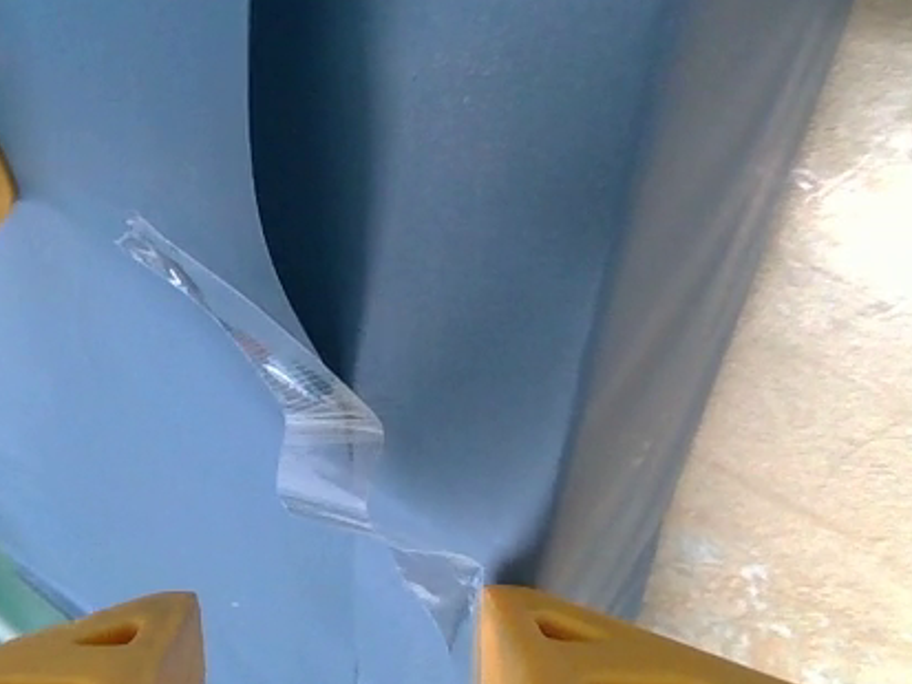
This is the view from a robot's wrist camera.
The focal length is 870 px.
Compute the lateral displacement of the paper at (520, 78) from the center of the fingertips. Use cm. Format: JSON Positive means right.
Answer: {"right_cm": 1.1}
